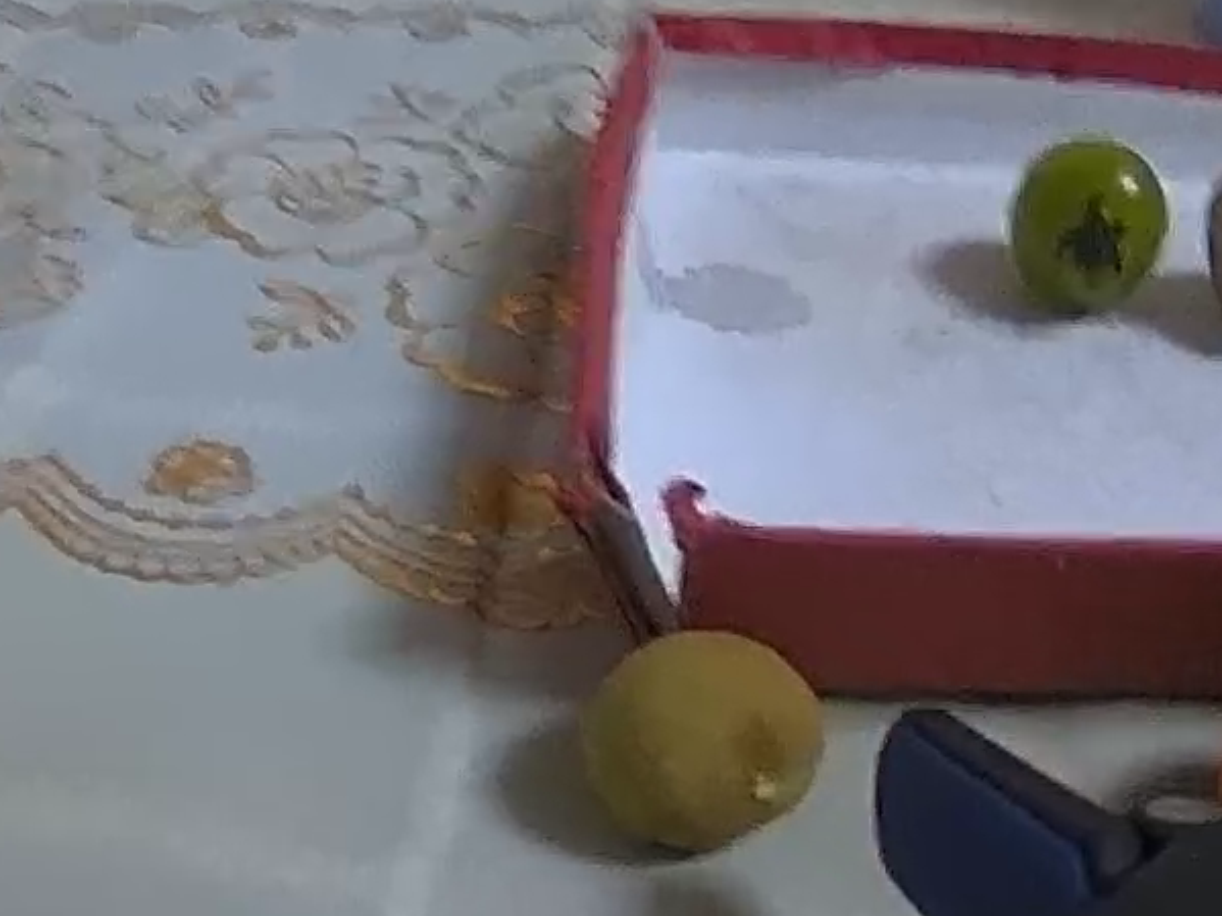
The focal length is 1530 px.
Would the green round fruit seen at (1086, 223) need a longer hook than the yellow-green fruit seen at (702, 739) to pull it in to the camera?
Yes.
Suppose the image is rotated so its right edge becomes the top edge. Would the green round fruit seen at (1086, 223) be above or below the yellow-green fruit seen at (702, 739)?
Above.
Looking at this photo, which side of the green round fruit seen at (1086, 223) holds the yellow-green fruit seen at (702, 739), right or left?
Left.
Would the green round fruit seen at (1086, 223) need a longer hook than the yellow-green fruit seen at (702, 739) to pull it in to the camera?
Yes.
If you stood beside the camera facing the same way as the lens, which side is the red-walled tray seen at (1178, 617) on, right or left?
Right.
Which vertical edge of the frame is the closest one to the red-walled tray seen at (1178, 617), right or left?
Right.
